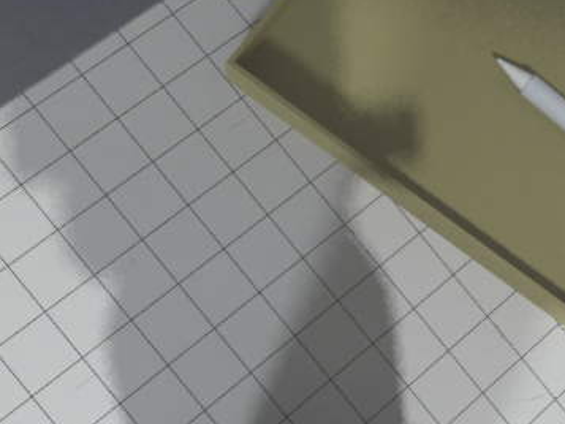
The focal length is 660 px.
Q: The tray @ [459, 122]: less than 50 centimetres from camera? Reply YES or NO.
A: YES.
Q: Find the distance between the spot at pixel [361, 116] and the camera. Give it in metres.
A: Around 0.244 metres.
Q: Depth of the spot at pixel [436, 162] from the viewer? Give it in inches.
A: Around 9.5 inches.
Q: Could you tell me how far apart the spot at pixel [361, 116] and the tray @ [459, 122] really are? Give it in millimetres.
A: Around 37 millimetres.
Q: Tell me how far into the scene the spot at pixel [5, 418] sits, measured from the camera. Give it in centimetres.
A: Around 21.7 centimetres.
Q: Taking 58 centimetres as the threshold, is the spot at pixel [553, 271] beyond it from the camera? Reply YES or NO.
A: NO.
